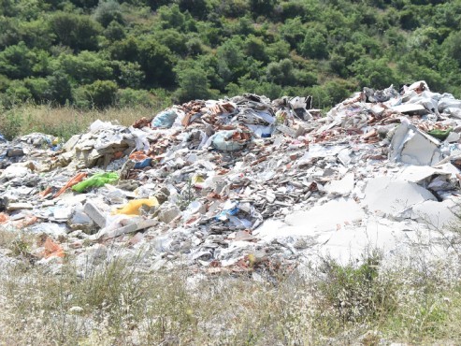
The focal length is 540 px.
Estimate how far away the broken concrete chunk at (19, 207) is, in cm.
580.9
